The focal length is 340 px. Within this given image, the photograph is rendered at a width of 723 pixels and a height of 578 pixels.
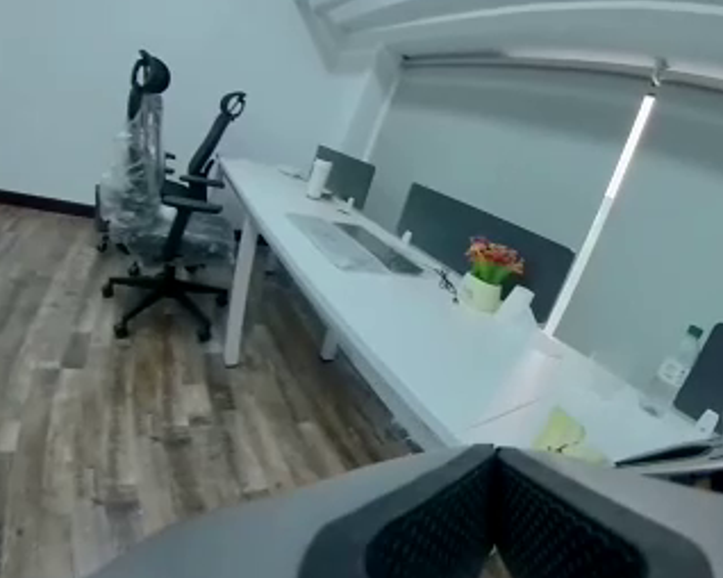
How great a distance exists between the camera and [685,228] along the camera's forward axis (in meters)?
0.731

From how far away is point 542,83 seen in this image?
48.93 inches

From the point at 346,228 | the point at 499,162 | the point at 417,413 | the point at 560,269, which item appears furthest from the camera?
the point at 499,162

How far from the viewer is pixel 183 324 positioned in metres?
1.792

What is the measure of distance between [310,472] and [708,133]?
1.785m

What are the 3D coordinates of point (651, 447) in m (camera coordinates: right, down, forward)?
(0.476, 0.292, 0.420)

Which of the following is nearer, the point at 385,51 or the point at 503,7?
the point at 503,7

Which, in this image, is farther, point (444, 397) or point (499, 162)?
point (499, 162)

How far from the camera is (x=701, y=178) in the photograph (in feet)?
2.245

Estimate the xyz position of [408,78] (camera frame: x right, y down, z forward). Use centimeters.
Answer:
(23.5, -143.5, 215.1)

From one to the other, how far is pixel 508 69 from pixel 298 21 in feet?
6.444

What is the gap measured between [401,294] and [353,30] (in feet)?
8.974

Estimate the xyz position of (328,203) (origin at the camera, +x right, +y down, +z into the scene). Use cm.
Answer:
(-17.4, -42.2, 176.2)

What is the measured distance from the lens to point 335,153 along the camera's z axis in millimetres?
2020

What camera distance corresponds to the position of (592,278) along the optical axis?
3.311ft

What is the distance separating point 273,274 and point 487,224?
2.018 metres

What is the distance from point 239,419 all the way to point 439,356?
102.5 centimetres

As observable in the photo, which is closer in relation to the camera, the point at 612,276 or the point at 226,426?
the point at 612,276

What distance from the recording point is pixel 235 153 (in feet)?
9.083

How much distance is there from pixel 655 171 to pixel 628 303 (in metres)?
0.478

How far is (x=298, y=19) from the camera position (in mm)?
2483

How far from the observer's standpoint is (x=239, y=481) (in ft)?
3.523

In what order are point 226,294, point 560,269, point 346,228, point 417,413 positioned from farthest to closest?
1. point 226,294
2. point 346,228
3. point 560,269
4. point 417,413
